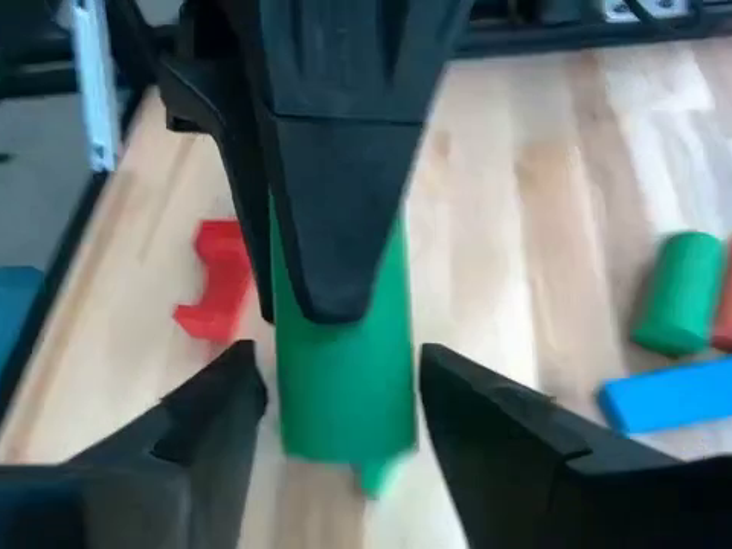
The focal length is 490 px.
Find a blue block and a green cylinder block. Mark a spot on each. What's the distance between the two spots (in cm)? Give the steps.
Blue block: pixel (703, 391), depth: about 23.1 cm
Green cylinder block: pixel (673, 327), depth: about 23.8 cm
Difference across the image: about 3.1 cm
Depth difference = 23.8 - 23.1 = 0.7 cm
Straight-line distance = sqrt(difference across the image^2 + depth difference^2) = sqrt(3.1^2 + 0.7^2) = 3.2 cm
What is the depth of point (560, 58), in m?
0.387
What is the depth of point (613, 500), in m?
0.049
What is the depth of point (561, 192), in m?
0.322
